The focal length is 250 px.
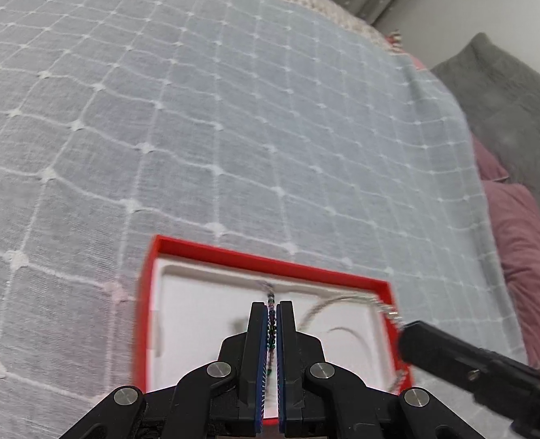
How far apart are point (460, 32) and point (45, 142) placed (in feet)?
6.728

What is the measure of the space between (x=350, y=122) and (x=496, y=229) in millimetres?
494

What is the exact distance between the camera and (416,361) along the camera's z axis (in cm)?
11.0

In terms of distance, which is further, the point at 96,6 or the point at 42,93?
the point at 96,6

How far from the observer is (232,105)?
379 mm

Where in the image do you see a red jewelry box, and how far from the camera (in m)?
[276,264], 0.179 m

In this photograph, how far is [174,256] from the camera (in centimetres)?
15.6

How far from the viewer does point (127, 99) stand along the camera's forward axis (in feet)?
0.907

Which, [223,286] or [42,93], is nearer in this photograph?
[223,286]

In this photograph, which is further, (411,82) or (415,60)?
(415,60)

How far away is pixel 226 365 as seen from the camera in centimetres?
8.0

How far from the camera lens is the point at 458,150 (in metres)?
0.596

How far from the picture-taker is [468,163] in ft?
1.914

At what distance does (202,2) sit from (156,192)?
0.525 metres

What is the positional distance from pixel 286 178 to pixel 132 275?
0.685ft

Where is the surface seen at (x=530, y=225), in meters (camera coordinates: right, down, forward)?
(0.765, 0.010, 0.627)

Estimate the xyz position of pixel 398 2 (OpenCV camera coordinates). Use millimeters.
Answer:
(970, -1677, 1677)

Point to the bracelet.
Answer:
(271, 333)

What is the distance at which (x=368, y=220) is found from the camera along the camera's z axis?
38.4cm
